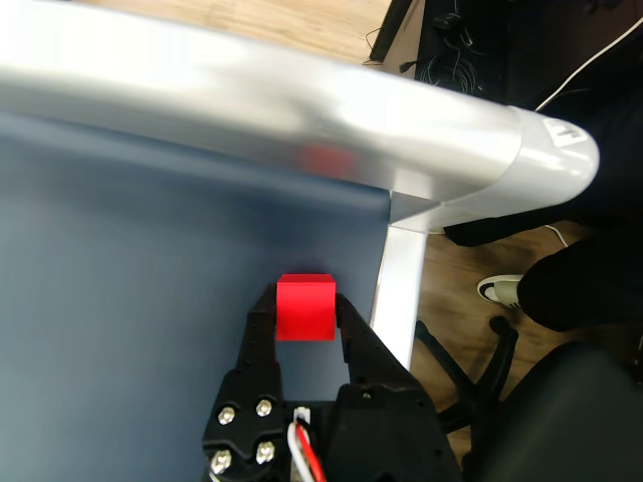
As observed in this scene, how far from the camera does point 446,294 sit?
3.220 ft

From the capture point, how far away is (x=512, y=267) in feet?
3.419

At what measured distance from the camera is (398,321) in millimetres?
205

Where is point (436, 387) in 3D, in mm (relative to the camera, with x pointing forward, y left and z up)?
(950, -471, -563)

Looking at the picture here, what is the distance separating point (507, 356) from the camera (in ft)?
2.928

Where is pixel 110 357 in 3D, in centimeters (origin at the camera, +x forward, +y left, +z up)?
(17.2, 14.3, -8.2)

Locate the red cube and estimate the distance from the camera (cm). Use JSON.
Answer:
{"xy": [304, 307], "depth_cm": 14.2}

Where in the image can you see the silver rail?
[300, 119]

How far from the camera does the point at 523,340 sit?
39.48 inches

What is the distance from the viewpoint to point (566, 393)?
561 millimetres

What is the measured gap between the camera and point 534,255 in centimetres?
106.7

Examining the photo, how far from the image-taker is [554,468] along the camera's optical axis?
21.38 inches
